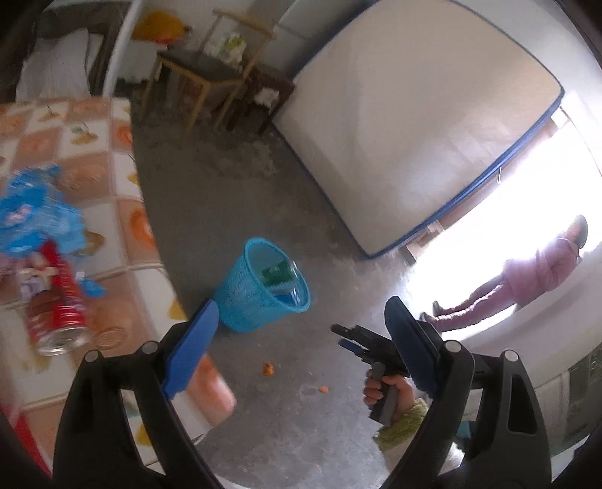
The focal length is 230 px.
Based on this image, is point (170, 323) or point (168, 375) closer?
point (168, 375)

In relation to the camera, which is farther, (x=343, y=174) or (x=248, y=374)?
(x=343, y=174)

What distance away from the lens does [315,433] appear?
1.964 feet

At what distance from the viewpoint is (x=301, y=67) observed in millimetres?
1489

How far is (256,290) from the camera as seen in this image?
543 mm

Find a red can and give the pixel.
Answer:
(60, 312)

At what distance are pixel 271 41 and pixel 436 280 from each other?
2.533 meters

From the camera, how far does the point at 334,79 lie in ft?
4.356

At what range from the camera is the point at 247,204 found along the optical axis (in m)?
1.051

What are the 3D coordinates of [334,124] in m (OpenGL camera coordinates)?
(0.213, 0.761, -1.386)

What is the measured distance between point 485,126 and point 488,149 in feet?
0.428

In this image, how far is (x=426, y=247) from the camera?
2.106 m

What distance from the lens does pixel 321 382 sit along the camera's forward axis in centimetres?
74.5

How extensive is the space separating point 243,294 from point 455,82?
4.899ft

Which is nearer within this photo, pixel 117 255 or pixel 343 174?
pixel 117 255

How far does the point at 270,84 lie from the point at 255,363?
139.9 cm

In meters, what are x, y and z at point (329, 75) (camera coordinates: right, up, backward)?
(0.191, 1.173, -1.344)

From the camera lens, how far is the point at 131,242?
208 mm
